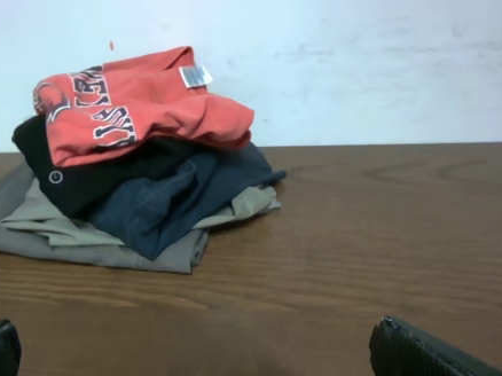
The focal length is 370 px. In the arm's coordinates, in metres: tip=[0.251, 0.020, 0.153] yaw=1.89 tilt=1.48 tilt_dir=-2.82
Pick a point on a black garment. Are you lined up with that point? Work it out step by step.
Black garment: at (73, 172)
Spot straight below the gripper: below the picture
Gap right in the picture ≈ -0.120 m
Gap up in the picture ≈ 0.258 m
Picture right, in the arm's axes = (cos(yaw), sin(yaw)) = (cos(1.89), sin(1.89)) = (-0.314, 0.949)
Picture up, in the arm's axes = (-sin(yaw), cos(yaw)) = (-0.949, -0.314)
Move = gap right × picture right + gap up × picture up = -0.120 × (-0.314, 0.949) + 0.258 × (-0.949, -0.314) = (-0.207, -0.195) m
New position = tip + move = (0.251, 0.020) + (-0.207, -0.195) = (0.044, -0.175) m
Distance to move = √((-0.207)² + (-0.195)²) = 0.284 m
Lined up (within 0.02 m)? 0.284 ≥ 0.02, so no
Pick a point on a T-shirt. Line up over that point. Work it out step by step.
T-shirt: at (131, 109)
Spot straight below the gripper: below the picture
Gap right in the picture ≈ -0.068 m
Gap up in the picture ≈ 0.312 m
Picture right, in the arm's axes = (cos(yaw), sin(yaw)) = (cos(1.89), sin(1.89)) = (-0.314, 0.949)
Picture up, in the arm's axes = (-sin(yaw), cos(yaw)) = (-0.949, -0.314)
Move = gap right × picture right + gap up × picture up = -0.068 × (-0.314, 0.949) + 0.312 × (-0.949, -0.314) = (-0.275, -0.163) m
New position = tip + move = (0.251, 0.020) + (-0.275, -0.163) = (-0.024, -0.143) m
Distance to move = √((-0.275)² + (-0.163)²) = 0.320 m
Lined up to begin with (within 0.02 m)? 0.320 ≥ 0.02, so no
